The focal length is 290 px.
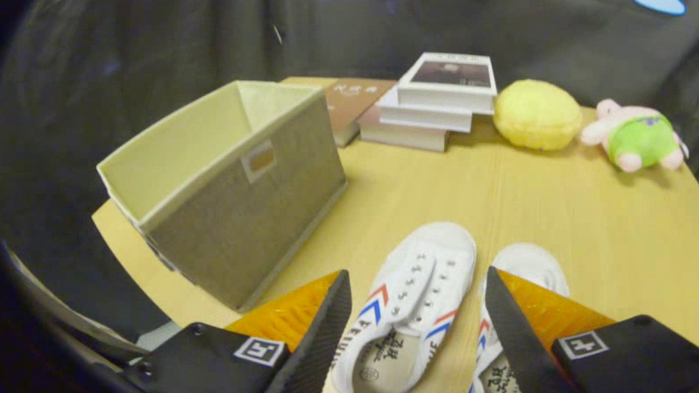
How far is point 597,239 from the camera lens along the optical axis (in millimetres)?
262

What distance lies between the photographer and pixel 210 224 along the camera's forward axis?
0.252 meters

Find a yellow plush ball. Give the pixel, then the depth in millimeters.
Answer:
(537, 114), 383 millimeters

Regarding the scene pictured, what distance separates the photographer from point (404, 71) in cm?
84.6

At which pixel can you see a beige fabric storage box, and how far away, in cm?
(228,192), 25.9 cm

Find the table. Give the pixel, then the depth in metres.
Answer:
(610, 223), 0.269 metres

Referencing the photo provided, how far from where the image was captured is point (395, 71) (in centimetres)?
86.3

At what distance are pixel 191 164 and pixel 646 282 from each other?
0.635m

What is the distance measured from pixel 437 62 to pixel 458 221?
44.0cm

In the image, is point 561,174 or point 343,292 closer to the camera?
point 343,292

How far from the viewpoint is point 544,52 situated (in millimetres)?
562

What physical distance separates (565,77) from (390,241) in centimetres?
72.0

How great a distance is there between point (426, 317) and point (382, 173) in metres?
0.280

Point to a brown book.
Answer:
(353, 103)

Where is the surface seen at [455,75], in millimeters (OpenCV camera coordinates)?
(189, -258, 472)

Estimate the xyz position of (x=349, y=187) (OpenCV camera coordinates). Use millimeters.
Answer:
(0, -15, 440)

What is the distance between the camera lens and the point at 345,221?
1.275 feet

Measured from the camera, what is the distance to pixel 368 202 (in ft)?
1.336

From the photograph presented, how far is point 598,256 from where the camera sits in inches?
9.59

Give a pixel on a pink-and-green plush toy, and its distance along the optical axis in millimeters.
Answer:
[637,136], 278 millimeters

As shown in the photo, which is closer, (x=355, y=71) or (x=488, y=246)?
(x=488, y=246)

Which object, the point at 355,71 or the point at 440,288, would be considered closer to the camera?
the point at 440,288
